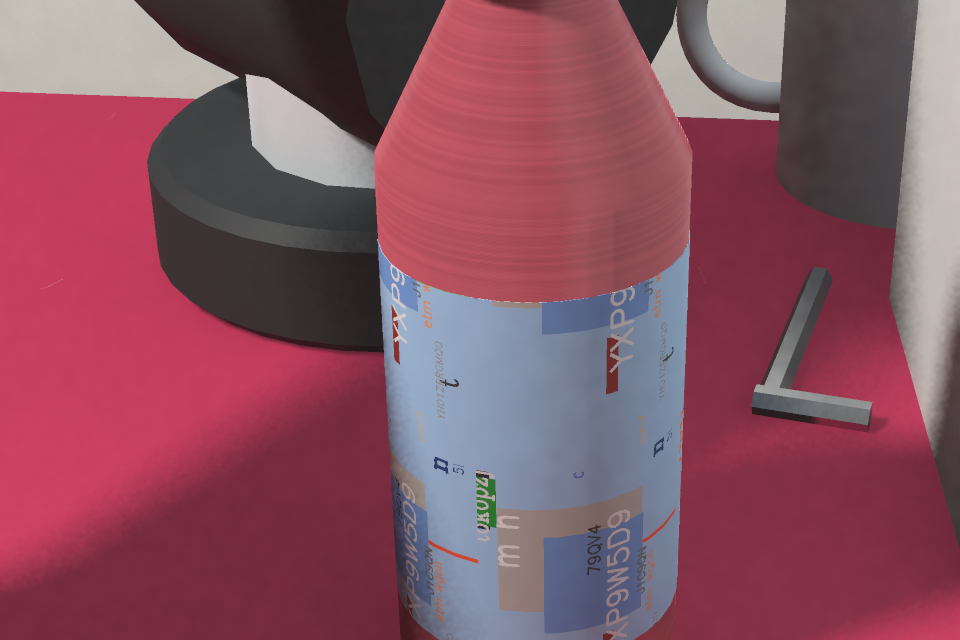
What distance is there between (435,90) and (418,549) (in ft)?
0.292

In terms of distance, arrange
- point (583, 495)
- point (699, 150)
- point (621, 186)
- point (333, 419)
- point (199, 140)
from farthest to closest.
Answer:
point (699, 150) → point (199, 140) → point (333, 419) → point (583, 495) → point (621, 186)

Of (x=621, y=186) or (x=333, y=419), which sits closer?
(x=621, y=186)

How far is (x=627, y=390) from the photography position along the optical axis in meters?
0.305

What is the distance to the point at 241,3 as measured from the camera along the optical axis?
1.465ft

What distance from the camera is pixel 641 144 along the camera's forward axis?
0.291 m

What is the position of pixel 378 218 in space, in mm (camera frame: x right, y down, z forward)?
(-18, -18, 309)

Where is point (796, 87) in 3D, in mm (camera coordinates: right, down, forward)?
(95, -70, 528)

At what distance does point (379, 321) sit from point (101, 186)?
0.490ft

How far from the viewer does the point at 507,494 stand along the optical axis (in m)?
0.311

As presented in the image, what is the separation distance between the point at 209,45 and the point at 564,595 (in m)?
0.227

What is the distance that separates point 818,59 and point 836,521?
0.173m

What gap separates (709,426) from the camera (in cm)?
42.7

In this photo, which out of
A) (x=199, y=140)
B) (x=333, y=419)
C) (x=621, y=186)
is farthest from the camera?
(x=199, y=140)

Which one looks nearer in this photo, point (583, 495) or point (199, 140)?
point (583, 495)

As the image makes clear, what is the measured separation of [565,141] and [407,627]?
11.1 centimetres

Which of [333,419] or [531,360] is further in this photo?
[333,419]

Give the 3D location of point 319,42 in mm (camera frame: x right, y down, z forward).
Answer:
(-38, -66, 423)

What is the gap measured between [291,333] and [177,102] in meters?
0.191

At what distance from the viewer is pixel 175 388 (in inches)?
17.68

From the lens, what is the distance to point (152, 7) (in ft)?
1.623

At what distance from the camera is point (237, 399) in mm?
444

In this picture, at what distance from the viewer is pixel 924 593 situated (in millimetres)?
368
